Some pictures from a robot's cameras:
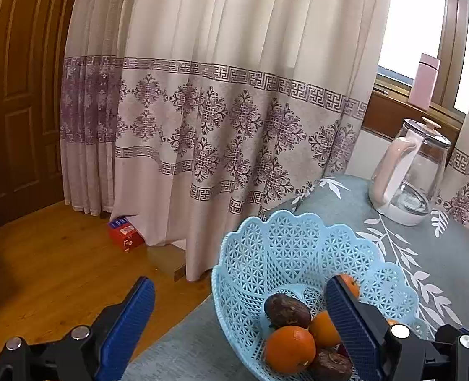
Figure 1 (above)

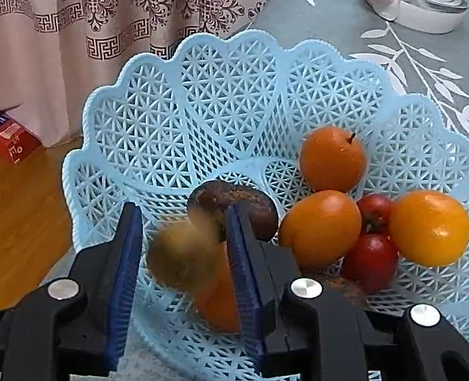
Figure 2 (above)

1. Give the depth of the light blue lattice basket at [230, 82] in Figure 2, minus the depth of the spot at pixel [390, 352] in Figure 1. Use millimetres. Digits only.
179
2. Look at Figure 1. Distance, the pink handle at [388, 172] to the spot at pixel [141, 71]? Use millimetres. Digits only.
978
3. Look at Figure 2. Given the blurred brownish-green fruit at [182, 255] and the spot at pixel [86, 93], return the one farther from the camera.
spot at pixel [86, 93]
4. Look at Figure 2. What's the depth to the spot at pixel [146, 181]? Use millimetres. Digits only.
197
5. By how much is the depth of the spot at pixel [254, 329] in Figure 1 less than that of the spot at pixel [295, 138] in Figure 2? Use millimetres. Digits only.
53
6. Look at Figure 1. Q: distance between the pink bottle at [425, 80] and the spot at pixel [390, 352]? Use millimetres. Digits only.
734
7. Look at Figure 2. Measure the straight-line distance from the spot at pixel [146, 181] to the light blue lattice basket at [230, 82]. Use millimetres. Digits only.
86
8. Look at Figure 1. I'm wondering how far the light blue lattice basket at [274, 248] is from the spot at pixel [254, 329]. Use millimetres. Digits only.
93
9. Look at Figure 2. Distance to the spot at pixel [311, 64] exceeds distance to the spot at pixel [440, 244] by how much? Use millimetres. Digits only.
74
